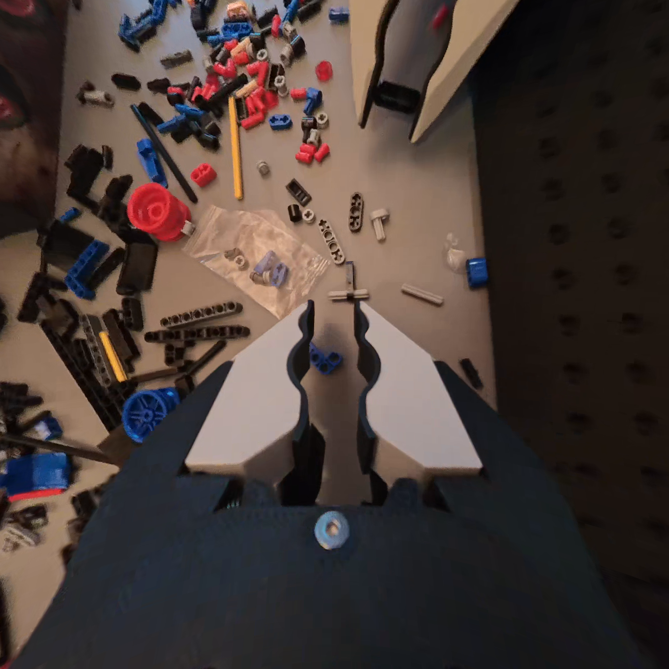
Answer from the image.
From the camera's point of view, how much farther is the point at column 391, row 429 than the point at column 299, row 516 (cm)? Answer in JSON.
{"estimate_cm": 2.0}
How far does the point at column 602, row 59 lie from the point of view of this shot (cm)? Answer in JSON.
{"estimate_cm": 13.3}
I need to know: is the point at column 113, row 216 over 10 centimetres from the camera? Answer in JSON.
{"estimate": true}
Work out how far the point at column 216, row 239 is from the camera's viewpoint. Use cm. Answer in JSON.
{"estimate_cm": 18.1}
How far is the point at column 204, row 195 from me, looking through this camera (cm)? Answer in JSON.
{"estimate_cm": 19.2}
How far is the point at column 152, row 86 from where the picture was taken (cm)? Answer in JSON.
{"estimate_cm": 20.1}
